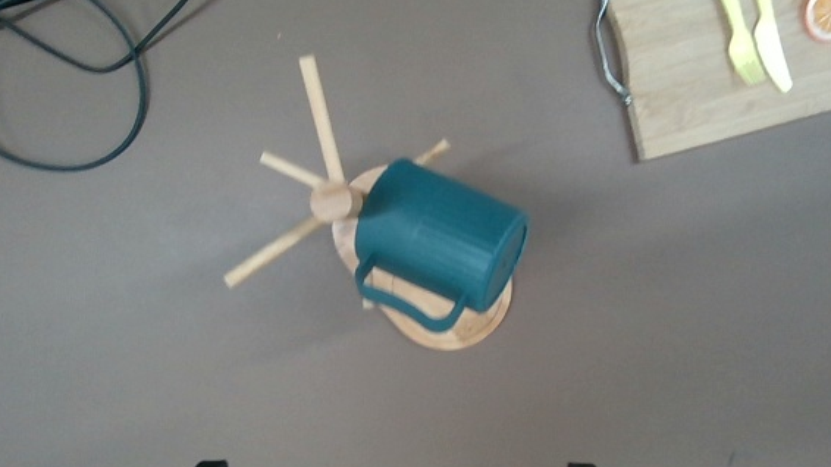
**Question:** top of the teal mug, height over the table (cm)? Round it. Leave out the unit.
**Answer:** 26

